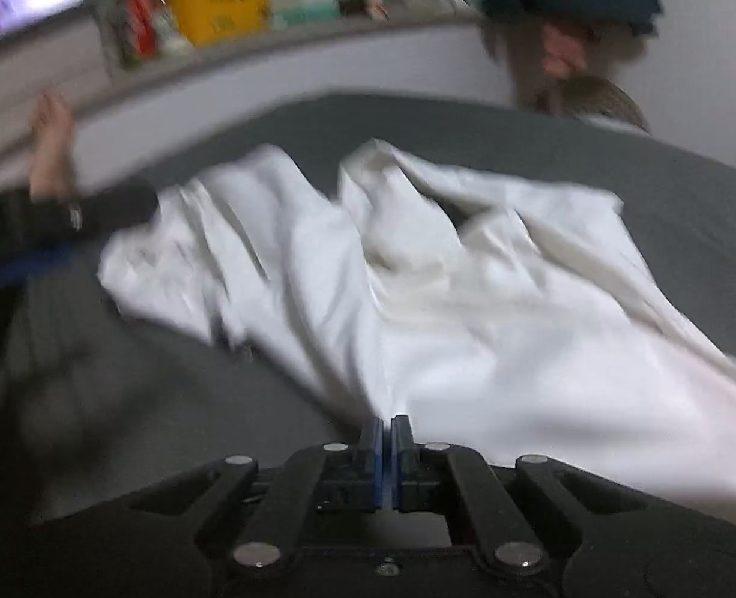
### What depth would a depth sensor at the camera report for the point at (x=101, y=488) (inches)?
about 7.3 inches

### Check whether the point at (x=49, y=456) lies at a greater depth than the point at (x=364, y=498).
yes

### Please tell me the depth of the point at (x=613, y=150) as seen from the camera. Answer in inches.
about 19.0 inches

### Please compare the point at (x=631, y=79) and the point at (x=233, y=420) and say which is nearer to the camera.
the point at (x=233, y=420)

### From where this photo was taken, how far away is the point at (x=577, y=295) (inches)?
about 8.3 inches

### how far away is the point at (x=233, y=420) from the point at (x=613, y=150)
Answer in inches.
about 20.8 inches

### How far is the point at (x=49, y=456) from the point at (x=364, y=498) (inches)?
about 8.9 inches

